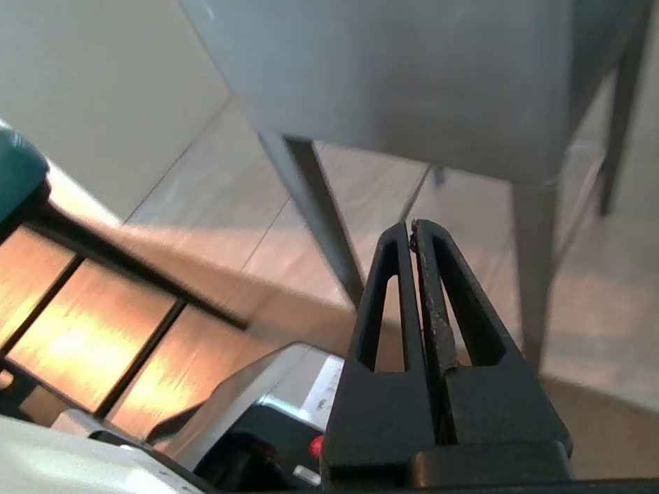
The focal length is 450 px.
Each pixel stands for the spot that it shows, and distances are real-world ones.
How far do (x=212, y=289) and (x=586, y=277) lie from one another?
2.852 feet

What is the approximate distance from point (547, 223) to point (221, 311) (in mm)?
748

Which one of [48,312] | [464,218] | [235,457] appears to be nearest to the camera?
[235,457]

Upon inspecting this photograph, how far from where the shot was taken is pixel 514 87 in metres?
0.308

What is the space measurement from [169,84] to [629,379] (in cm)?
144.9

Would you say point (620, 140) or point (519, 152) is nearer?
point (519, 152)

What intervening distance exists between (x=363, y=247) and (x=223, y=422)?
1.739 feet

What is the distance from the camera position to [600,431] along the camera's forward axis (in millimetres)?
688

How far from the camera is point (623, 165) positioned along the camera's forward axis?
3.106 feet

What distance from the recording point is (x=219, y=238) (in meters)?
1.274

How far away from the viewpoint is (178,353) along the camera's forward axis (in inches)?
43.47

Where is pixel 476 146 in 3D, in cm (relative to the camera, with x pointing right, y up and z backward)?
(12.6, 8.6, -37.4)

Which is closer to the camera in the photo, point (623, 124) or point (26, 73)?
point (623, 124)

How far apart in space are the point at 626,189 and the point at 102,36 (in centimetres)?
137.6

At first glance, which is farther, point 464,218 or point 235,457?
point 464,218

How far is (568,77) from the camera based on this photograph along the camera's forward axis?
0.308m

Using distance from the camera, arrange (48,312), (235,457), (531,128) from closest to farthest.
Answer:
(531,128) → (235,457) → (48,312)

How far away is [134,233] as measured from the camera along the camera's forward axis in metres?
1.419

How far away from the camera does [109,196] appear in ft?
4.620

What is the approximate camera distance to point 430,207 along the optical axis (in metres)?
1.080

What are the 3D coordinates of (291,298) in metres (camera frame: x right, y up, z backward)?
(-0.087, -0.122, -1.074)

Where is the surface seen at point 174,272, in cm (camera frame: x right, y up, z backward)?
(-41.4, -6.8, -126.2)

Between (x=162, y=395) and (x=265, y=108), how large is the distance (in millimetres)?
782
